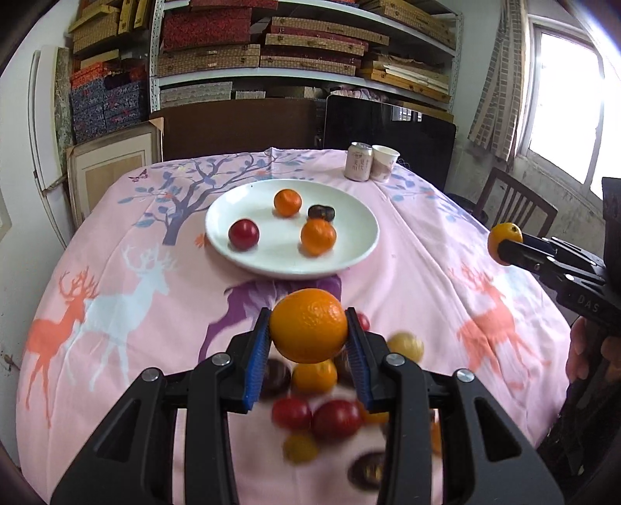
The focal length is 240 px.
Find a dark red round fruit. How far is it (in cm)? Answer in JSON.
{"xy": [242, 232], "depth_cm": 29.5}
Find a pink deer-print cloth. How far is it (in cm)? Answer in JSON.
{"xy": [145, 293], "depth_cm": 24.0}
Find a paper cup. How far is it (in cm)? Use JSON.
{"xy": [384, 156], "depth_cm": 53.1}
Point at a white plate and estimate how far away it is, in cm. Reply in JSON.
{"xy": [276, 256], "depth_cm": 31.1}
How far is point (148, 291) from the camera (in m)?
0.245
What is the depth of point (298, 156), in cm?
64.9
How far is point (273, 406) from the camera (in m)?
0.159
